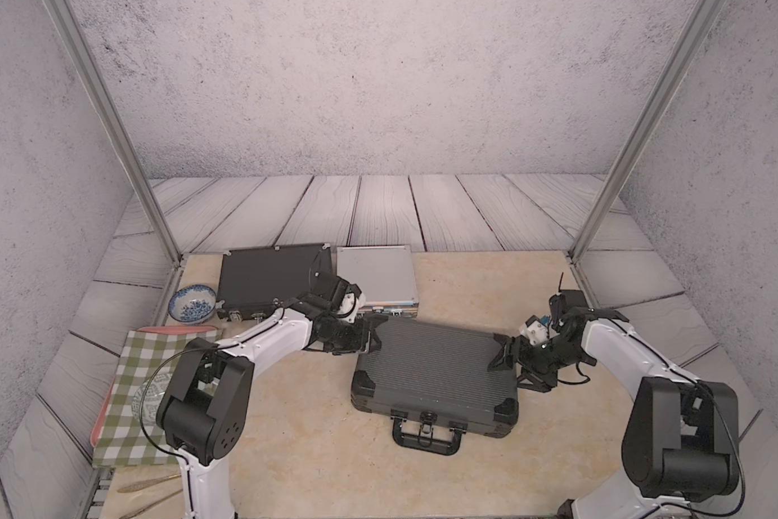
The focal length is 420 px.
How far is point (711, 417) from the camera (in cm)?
46.6
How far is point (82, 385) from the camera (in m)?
0.853
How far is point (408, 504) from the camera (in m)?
0.806
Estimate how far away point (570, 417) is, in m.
0.922
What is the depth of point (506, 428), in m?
0.839
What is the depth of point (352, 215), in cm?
117.3
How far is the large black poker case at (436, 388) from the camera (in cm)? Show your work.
True span ~ 33.2 cm
Edge pixels: (353, 374), (519, 402)
Apparent span = sqrt((519 - 353)**2 + (402 - 374)**2) = 168 px
Depth = focal length * true span / apparent span = 420 * 33.2 / 168 = 83.0 cm
